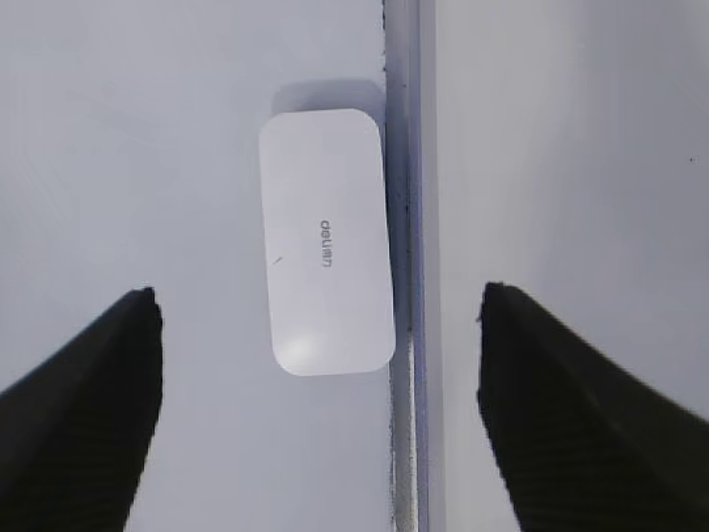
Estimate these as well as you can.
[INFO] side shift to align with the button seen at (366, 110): Button not visible
